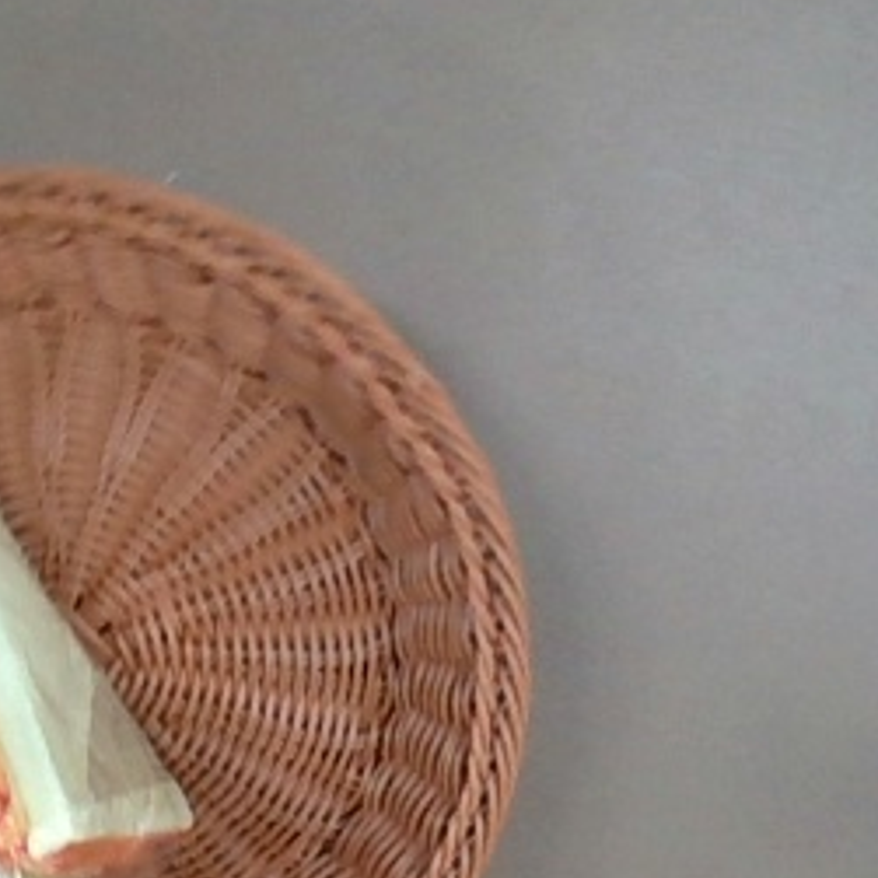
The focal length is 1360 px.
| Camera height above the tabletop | 44.1 centimetres |
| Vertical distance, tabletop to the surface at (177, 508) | 1.7 centimetres |
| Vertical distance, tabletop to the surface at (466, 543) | 5.8 centimetres |
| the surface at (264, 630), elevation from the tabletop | 1.5 centimetres |
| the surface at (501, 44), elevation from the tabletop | 0.0 centimetres |
